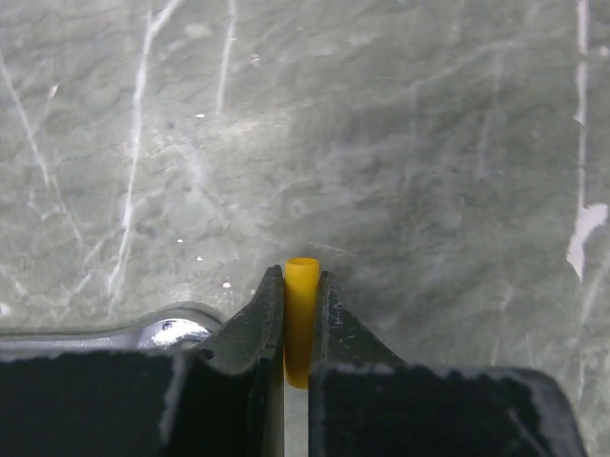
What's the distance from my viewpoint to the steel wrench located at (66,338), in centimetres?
Around 17.7 cm.
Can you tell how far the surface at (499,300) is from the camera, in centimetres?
Around 17.1 cm.
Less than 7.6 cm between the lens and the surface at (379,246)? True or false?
False.
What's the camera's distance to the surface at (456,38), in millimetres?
Around 151 mm.
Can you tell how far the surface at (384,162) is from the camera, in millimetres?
Around 161 mm.
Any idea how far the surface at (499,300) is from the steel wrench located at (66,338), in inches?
Around 7.3 in.
